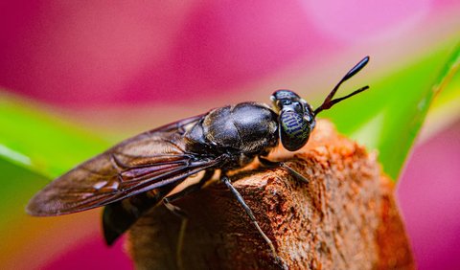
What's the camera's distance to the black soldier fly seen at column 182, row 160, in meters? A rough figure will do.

approx. 0.06 meters

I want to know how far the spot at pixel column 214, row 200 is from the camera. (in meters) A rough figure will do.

approx. 0.05 meters

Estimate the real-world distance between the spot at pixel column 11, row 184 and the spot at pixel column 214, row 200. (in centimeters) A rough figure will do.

approx. 2 centimeters

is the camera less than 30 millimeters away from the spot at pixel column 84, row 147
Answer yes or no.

no

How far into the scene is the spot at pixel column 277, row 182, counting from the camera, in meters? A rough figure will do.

approx. 0.05 meters

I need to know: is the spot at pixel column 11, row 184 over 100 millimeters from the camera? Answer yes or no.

no

